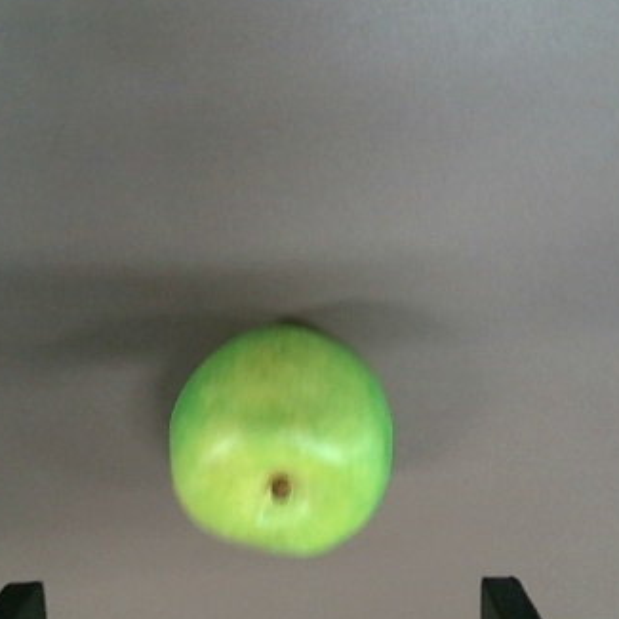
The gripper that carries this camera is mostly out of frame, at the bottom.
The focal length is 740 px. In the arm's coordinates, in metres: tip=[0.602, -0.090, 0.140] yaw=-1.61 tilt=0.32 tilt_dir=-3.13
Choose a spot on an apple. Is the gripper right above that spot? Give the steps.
Apple: pixel (280, 425)
Going straight down, the gripper lands at: (272, 402)
Gap right in the image ≈ 0.002 m
Gap up in the image ≈ -0.006 m
Image right, in the arm's axes = (cos(yaw), sin(yaw)) = (cos(-1.61), sin(-1.61)) = (-0.039, -0.999)
Image up, in the arm's axes = (-sin(yaw), cos(yaw)) = (0.999, -0.039)
Move = gap right × image right + gap up × image up = 0.002 × (-0.039, -0.999) + (-0.006) × (0.999, -0.039) = (-0.006, -0.002) m
Target = tip + move = (0.602, -0.090) + (-0.006, -0.002) = (0.596, -0.092) m
Length of the move = √((-0.006)² + (-0.002)²) = 0.006 m
Lined up (within 0.02 m)? 0.006 < 0.02, so yes
